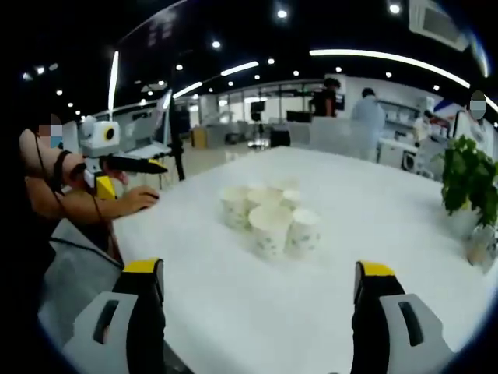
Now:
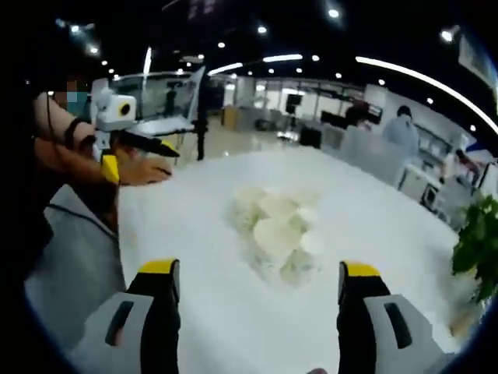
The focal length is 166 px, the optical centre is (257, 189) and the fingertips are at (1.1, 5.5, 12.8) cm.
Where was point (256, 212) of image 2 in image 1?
[247, 207]
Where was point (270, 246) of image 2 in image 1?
[268, 226]
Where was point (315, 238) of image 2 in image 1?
[306, 211]
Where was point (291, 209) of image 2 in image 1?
[278, 194]
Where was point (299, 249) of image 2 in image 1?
[294, 223]
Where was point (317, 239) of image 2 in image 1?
[307, 212]
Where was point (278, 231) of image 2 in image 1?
[272, 213]
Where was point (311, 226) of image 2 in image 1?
[300, 204]
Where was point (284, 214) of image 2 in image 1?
[273, 200]
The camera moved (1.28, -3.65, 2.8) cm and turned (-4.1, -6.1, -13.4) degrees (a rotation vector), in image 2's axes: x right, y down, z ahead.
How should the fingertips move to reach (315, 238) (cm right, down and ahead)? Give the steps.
Same point in image 1: (306, 211)
Lens distortion: too large to triangulate
Estimated depth ≈ 24.4 cm
Right of the camera ≈ 9.2 cm
Down from the camera ≈ 7.9 cm
From the fingertips = (right, down, depth) - fingertips = (9.2, 7.9, 24.4) - (1.1, 5.5, 12.8) = (8.1, 2.4, 11.6) cm
If I closed now, would that point be between the fingertips? no
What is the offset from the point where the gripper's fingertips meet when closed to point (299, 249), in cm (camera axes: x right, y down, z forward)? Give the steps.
Same point in image 1: (294, 223)
Lens distortion: too large to triangulate
Estimated depth ≈ 23.2 cm
Right of the camera ≈ 6.2 cm
Down from the camera ≈ 9.1 cm
From the fingertips = (right, down, depth) - fingertips = (6.2, 9.1, 23.2) - (1.1, 5.5, 12.8) = (5.1, 3.6, 10.4) cm
If I closed now, would that point be between the fingertips? no
